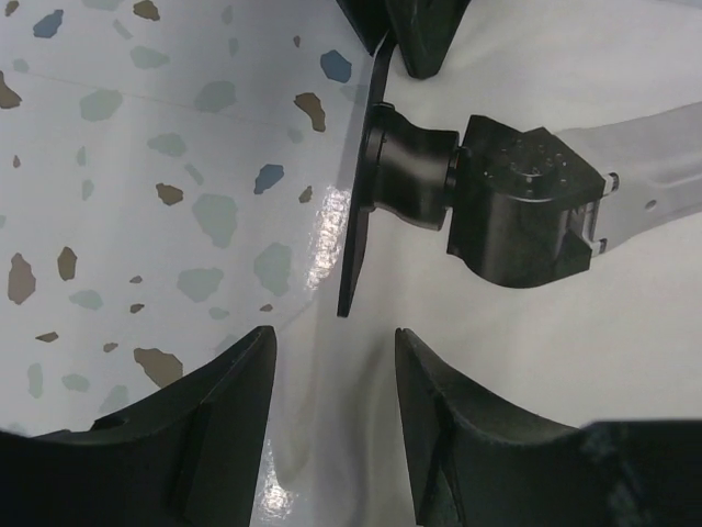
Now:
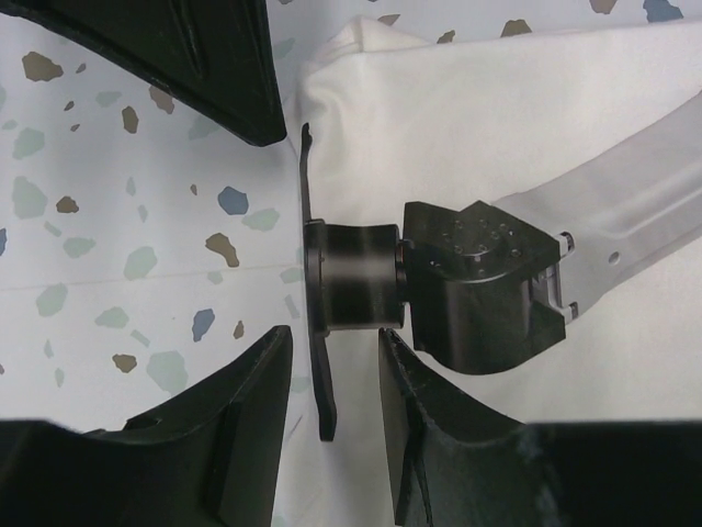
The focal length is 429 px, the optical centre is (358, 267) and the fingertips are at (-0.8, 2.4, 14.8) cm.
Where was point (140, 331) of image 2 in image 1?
[197, 166]
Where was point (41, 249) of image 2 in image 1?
[101, 47]
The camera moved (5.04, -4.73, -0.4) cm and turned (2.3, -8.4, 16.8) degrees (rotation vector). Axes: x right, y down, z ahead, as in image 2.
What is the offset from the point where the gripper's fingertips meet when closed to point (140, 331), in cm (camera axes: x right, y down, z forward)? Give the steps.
In image 1: (197, 166)
Lens distortion: small
Without the rotation = (197, 166) rotated by (-2.3, 8.4, -16.8) degrees = (247, 227)
Shift in x = 247 - 140 = 107 px
Pixels from centre = 247 - 358 = -111 px
Depth = (focal length × move right - pixels from centre × move ahead) / shift = (429 × 5.04 - (-111) × (-0.4)) / 107 = (2162.16 - 44.4) / 107 = 2117.76 / 107 = 19.8 cm
Right of the camera = (x - centre x) × depth / focal length = (140 - 358) × 19.8 / 429 = -10.1 cm
Down from the camera = (y - centre y) × depth / focal length = (331 - 267) × 19.8 / 429 = 3.0 cm
From the fingertips = (right, down, depth) - fingertips = (-10.1, 3.0, 19.8) - (-0.8, 2.4, 14.8) = (-9.3, 0.6, 5.0) cm
Between the fingers? no
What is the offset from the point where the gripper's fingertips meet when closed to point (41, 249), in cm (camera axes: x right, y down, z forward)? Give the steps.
In image 1: (101, 47)
Lens distortion: small
Without the rotation = (101, 47) rotated by (-2.3, 8.4, -16.8) degrees = (139, 151)
Shift in x = 139 - 41 = 98 px
Pixels from centre = 139 - 358 = -219 px
Depth = (focal length × move right - pixels from centre × move ahead) / shift = (429 × 5.04 - (-219) × (-0.4)) / 98 = (2162.16 - 87.6) / 98 = 2074.56 / 98 = 21.2 cm
Right of the camera ≈ -15.9 cm
Down from the camera ≈ -0.9 cm
From the fingertips = (right, down, depth) - fingertips = (-15.9, -0.9, 21.2) - (-0.8, 2.4, 14.8) = (-15.1, -3.3, 6.4) cm
Between the fingers? no
